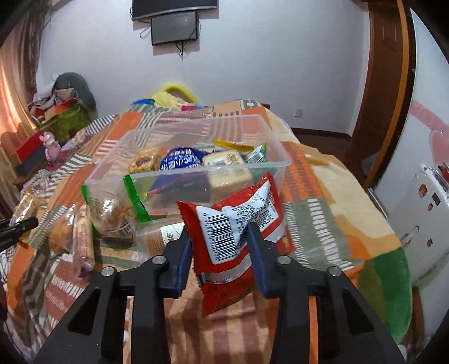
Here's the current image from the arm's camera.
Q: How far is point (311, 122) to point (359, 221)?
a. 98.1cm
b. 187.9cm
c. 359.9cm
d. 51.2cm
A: b
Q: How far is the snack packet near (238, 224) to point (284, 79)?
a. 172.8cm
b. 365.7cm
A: a
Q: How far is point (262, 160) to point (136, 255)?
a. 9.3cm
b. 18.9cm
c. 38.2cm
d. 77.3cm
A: b
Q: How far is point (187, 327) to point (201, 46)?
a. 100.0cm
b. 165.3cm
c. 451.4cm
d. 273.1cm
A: b
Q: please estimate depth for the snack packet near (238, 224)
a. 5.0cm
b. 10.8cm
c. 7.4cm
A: b
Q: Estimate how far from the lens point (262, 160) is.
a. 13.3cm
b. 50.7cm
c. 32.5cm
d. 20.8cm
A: d
